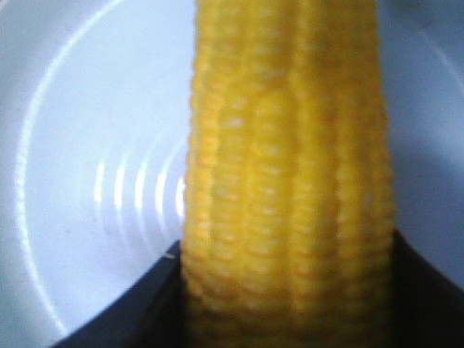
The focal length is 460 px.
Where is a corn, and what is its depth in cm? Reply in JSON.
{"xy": [289, 223], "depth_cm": 9.2}
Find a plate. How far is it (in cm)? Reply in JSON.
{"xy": [87, 42], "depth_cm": 14.8}
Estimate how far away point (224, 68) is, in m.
0.100
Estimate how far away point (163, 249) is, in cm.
15.0
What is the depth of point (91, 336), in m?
0.074
